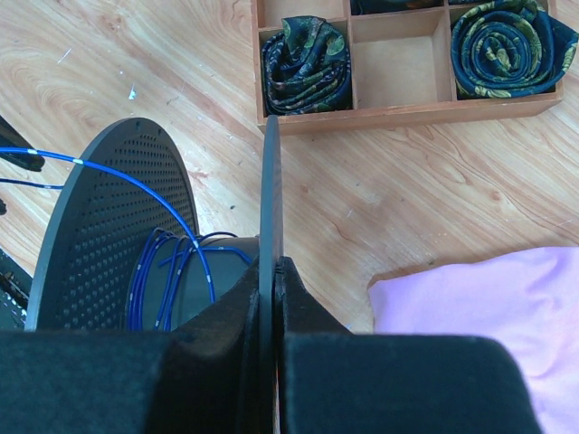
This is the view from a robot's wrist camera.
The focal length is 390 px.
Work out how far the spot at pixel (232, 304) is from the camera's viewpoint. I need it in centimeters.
9.5 centimeters.
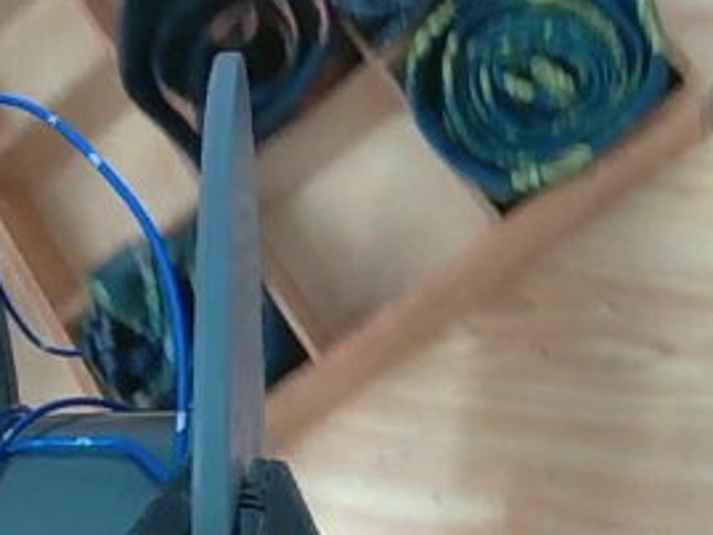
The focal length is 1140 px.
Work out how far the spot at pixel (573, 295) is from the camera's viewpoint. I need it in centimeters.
45.6 centimeters.
